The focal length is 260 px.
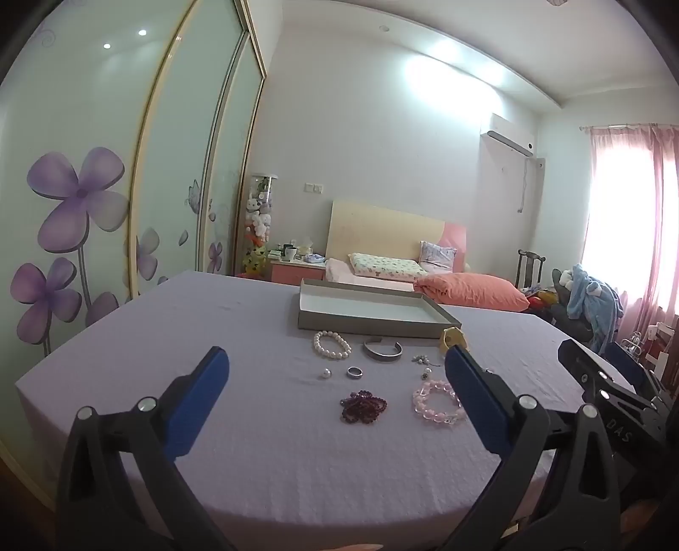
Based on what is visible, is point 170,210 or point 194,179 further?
point 194,179

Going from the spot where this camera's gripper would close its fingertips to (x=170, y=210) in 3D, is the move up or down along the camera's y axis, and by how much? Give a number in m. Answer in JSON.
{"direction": "up", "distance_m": 0.370}

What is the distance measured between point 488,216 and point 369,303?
2759 millimetres

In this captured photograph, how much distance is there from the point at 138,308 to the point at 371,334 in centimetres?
44.3

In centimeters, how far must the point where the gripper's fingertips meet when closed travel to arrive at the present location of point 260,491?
14.9

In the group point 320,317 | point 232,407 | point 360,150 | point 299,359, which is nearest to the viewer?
point 232,407

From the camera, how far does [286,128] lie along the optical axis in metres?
2.199

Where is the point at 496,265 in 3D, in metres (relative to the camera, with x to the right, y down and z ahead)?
(1.964, -0.140, 2.827)

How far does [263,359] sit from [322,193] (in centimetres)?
226.1

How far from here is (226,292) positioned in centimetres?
55.3

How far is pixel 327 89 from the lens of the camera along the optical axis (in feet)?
6.992

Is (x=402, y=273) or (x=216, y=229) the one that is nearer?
(x=216, y=229)

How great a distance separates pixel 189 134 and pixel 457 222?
2629 mm

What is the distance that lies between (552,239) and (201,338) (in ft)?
11.388

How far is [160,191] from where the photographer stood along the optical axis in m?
0.945

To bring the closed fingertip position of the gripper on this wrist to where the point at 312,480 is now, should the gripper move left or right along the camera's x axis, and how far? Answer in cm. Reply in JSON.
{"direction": "left", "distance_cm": 2.1}

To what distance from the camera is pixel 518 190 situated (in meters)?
2.631

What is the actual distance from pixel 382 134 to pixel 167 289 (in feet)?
8.118

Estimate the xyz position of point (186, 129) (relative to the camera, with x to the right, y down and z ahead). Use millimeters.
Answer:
(-786, -766, 1023)

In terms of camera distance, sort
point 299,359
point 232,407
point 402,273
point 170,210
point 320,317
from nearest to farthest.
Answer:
point 232,407 < point 299,359 < point 320,317 < point 170,210 < point 402,273

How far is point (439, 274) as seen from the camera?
65.94 inches

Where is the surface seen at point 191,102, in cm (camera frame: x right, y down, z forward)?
(-75.9, -89.9, 96.2)

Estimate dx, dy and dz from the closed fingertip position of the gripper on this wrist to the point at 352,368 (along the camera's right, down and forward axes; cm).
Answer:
(1.9, 9.2, 21.6)

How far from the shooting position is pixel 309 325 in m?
0.446

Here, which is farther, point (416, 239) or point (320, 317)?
point (416, 239)

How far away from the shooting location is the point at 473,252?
274.4 centimetres

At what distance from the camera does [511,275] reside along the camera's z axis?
9.497 feet
